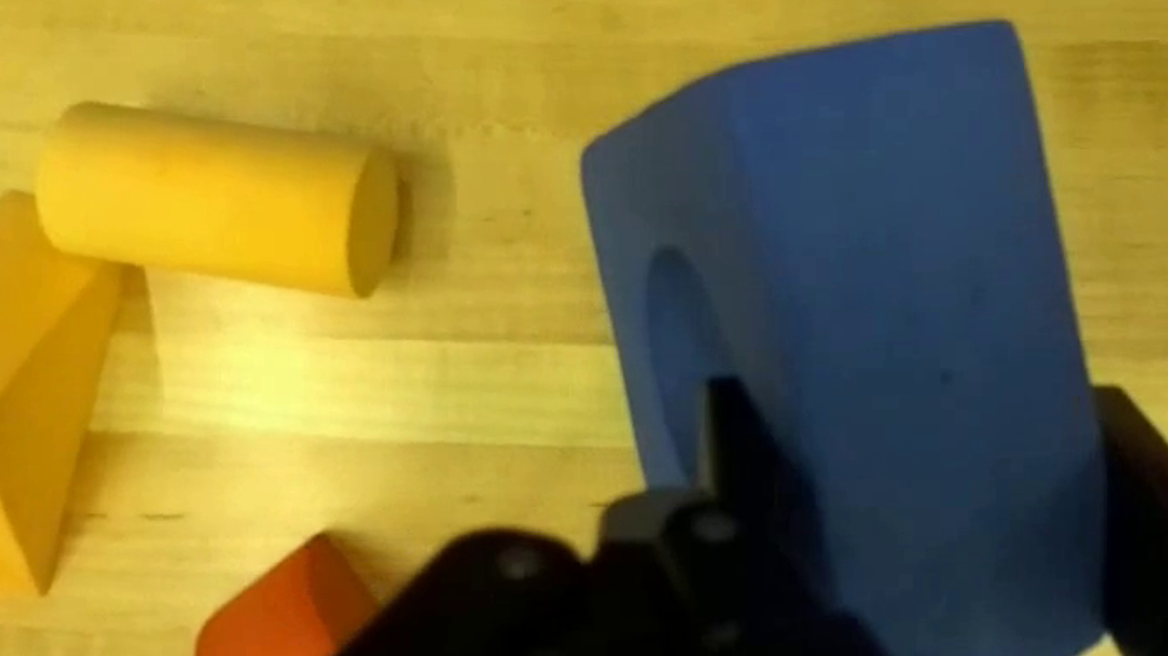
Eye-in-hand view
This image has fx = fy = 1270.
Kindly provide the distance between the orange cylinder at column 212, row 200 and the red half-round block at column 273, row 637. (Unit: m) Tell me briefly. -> Somewhere around 0.104 meters.
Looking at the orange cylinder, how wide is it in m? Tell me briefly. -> About 0.036 meters, judging by the image.
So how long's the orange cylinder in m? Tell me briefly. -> Around 0.082 meters long.
